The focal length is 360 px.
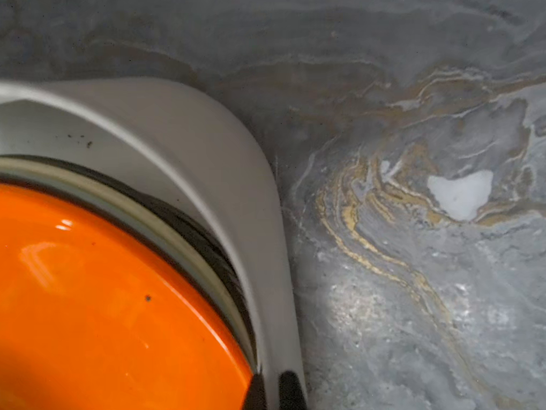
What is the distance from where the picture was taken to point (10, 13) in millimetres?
143

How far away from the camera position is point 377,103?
12.5cm

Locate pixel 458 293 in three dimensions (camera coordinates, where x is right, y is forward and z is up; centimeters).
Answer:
(7.3, 14.3, -3.3)

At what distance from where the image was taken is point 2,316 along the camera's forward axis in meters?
0.13

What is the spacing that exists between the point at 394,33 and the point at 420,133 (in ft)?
0.11

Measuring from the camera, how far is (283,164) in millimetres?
141

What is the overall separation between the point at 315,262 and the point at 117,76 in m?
0.11

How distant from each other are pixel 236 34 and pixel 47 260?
94mm

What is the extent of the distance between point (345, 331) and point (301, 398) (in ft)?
0.27

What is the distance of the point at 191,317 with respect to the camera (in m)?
0.10

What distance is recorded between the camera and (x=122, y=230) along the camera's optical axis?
0.10 meters

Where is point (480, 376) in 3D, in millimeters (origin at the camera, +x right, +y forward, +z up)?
(87, 154, -67)

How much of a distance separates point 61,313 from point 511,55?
6.64 inches

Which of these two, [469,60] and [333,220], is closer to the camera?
[469,60]

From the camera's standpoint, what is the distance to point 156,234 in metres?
0.10

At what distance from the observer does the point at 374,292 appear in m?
0.15

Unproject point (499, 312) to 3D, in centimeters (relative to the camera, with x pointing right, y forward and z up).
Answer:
(8.8, 14.2, -3.9)

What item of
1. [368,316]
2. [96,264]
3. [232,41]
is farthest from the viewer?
[368,316]

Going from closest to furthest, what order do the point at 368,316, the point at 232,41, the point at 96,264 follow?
the point at 96,264 → the point at 232,41 → the point at 368,316

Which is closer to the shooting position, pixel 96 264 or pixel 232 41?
pixel 96 264

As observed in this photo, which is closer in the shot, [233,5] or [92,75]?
[233,5]

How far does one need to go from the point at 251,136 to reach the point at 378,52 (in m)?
0.05

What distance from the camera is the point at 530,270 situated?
134 millimetres
